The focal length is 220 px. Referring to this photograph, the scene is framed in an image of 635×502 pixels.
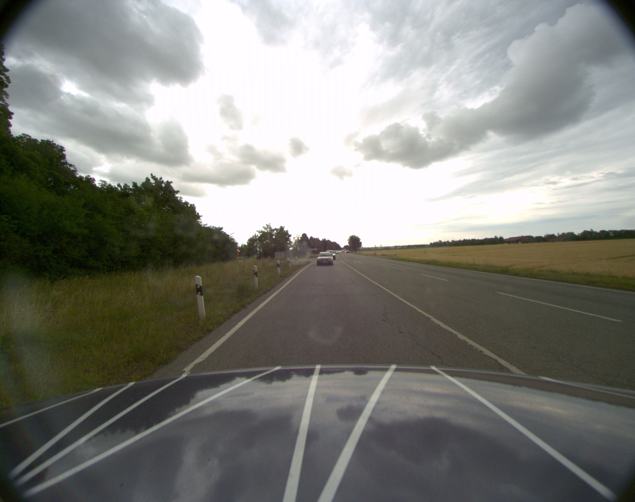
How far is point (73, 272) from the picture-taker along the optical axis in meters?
11.4

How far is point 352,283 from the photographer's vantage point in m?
11.1

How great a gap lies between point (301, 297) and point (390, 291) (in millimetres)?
3549

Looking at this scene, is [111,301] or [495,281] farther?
[495,281]

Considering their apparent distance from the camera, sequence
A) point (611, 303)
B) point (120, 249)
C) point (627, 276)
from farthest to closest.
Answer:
point (120, 249) → point (627, 276) → point (611, 303)

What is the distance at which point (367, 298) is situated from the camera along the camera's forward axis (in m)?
7.54

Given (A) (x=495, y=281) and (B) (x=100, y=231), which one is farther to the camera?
(B) (x=100, y=231)

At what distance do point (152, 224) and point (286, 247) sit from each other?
158ft

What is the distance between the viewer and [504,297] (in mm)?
7256

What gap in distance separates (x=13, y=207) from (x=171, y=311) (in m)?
9.95

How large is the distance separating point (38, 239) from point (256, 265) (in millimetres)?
14555

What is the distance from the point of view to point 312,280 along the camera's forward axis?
12.6 metres

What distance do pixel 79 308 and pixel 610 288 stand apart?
1747 cm

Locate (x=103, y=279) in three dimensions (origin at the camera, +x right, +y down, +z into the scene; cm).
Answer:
(-1194, 145, 1234)

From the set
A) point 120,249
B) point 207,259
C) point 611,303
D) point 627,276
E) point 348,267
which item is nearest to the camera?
point 611,303

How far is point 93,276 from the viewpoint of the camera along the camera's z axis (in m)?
12.9

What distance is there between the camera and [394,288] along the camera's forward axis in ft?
30.5

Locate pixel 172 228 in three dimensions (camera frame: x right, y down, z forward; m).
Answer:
(-12.42, -2.15, 18.97)

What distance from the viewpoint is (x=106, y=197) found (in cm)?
1534

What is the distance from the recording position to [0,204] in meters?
9.10

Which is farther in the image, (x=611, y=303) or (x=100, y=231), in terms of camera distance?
(x=100, y=231)

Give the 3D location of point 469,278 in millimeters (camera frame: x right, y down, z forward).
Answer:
(8126, 1330, 12033)

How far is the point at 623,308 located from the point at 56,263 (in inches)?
830
